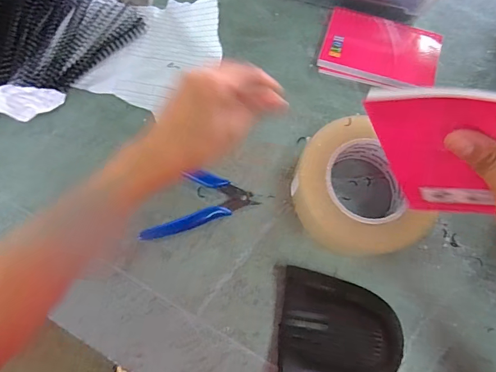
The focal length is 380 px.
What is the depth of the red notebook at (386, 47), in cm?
45.4
